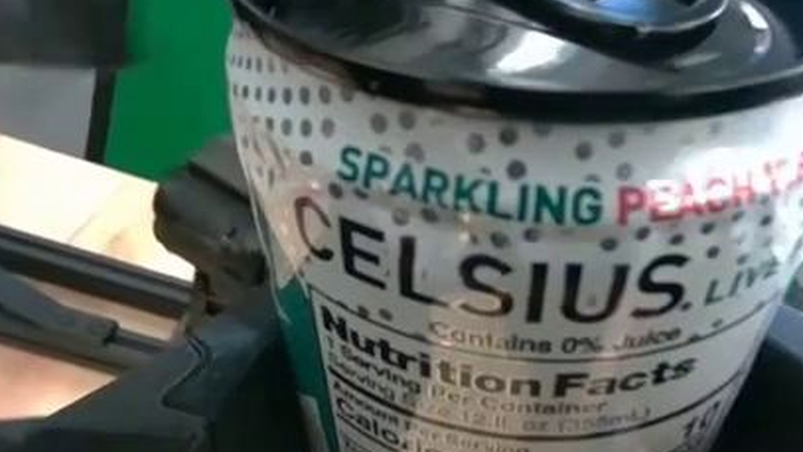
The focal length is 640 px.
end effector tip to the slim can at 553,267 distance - 5.9 centimeters
